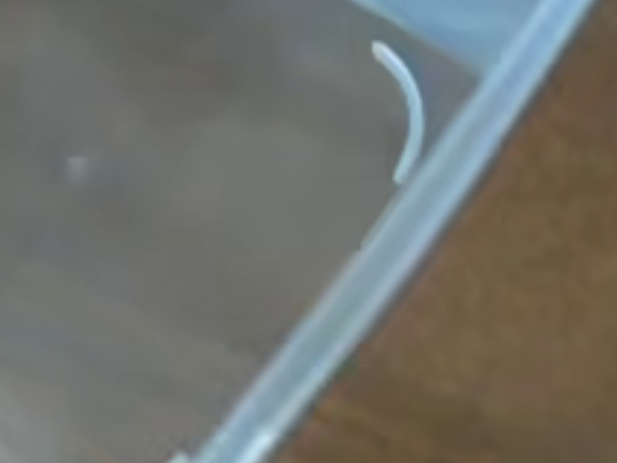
What is the true 3D distance from the spot at (18, 193) to the spot at (283, 24) (m)? Just the number.

0.089

If you measured straight from the spot at (164, 315) to the spot at (257, 62) with a ruler, what would you get (m)? Just the number.

0.075

what is distance of the spot at (164, 315) to the camera
Give it in m. Just the number.

0.257

Estimate, in the real 3D scene, the distance from the spot at (27, 91) to the spot at (534, 120). Give it in m. Just the number.

0.141

Guess how far the spot at (534, 120) is from the lens. Give it in m. Just the number.

0.259

What's the z-distance of the spot at (18, 193) from the camera (m)? Just the number.

0.269

Is the spot at (257, 62) more than 0.1 m from where the picture was taken?

yes

